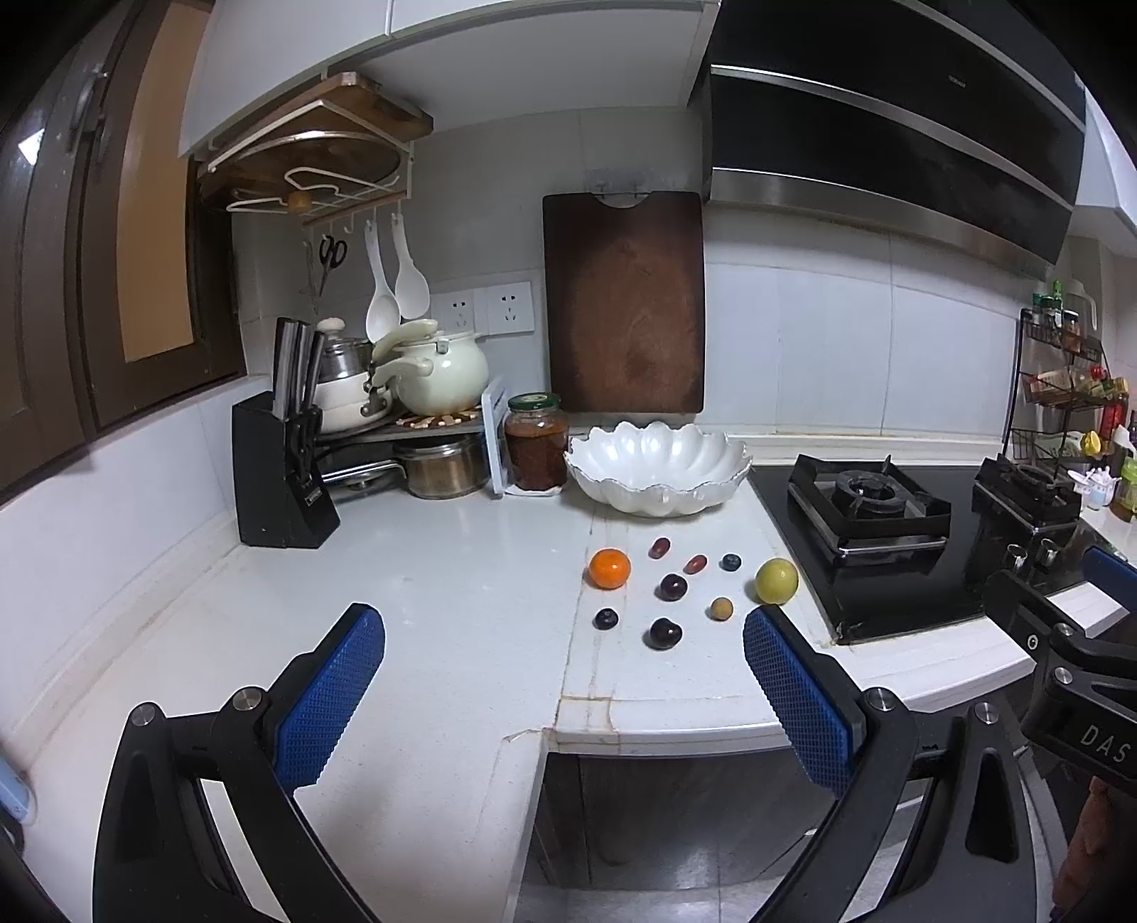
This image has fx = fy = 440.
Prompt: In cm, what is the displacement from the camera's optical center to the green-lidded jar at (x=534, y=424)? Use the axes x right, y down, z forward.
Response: (-4.3, -8.7, 66.1)

